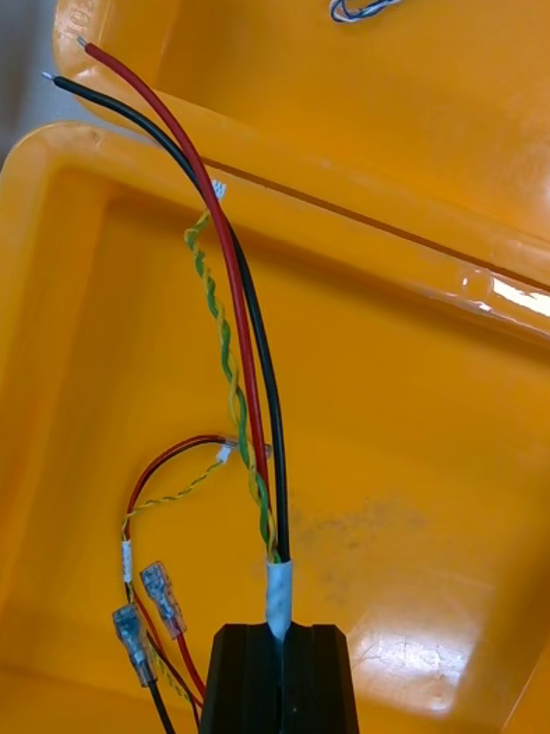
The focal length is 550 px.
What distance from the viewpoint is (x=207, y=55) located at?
23.9cm

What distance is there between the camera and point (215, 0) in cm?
23.4

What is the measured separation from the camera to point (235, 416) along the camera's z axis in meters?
0.27

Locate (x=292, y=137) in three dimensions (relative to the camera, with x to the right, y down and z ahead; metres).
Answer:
(0.008, -0.103, 0.248)

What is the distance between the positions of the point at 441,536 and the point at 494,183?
0.18 meters

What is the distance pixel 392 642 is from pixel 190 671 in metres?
0.12

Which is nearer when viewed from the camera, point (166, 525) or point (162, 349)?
point (162, 349)

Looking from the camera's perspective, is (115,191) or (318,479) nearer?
(115,191)

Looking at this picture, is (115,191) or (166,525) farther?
(166,525)

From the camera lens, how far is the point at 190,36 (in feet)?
0.78

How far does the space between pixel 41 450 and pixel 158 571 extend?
0.289 ft

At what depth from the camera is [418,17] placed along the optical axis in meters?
0.24

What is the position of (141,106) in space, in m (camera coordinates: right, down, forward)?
(-0.044, -0.086, 0.183)

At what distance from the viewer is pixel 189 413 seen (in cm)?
27.5

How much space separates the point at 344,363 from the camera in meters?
0.27

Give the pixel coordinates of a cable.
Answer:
[249, 388]

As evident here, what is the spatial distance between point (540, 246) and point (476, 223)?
0.03m

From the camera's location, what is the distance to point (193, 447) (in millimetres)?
278
